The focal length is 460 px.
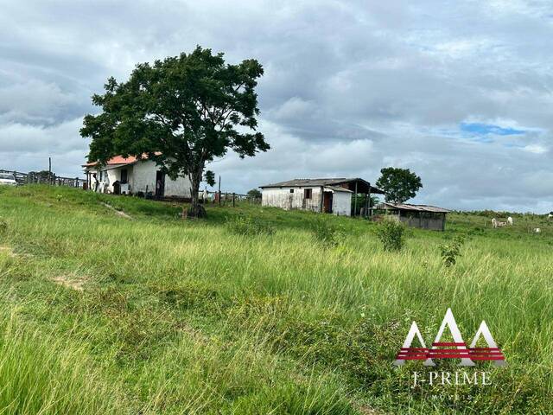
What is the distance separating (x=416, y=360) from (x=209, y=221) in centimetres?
2661

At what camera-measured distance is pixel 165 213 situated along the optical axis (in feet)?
106

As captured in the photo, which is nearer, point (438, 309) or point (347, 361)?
point (347, 361)

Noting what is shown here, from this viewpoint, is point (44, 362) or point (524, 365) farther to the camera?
point (524, 365)

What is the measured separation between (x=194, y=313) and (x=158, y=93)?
2610 centimetres

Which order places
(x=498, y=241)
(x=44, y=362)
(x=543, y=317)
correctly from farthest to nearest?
(x=498, y=241)
(x=543, y=317)
(x=44, y=362)

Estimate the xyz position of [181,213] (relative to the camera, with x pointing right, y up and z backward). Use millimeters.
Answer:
(-6673, -457, -32344)

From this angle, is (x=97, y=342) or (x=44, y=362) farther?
(x=97, y=342)

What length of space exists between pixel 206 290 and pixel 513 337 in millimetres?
4593

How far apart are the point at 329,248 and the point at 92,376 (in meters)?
10.1

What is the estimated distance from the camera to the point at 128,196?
3794cm

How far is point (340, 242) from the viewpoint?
15664 mm

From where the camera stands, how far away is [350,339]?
214 inches

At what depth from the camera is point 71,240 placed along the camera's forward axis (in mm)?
13297

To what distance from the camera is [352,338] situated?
17.8 ft

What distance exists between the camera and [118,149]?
3053cm

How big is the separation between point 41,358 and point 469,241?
24.8 metres

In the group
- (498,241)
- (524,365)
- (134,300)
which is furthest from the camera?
(498,241)

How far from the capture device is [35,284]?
788 centimetres

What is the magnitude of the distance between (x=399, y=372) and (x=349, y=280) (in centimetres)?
317

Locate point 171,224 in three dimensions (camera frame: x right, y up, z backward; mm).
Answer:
(-5659, -908, -24719)

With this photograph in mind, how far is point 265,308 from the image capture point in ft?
20.7

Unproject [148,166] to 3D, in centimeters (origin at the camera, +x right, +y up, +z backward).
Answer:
(-1204, 385, -4303)
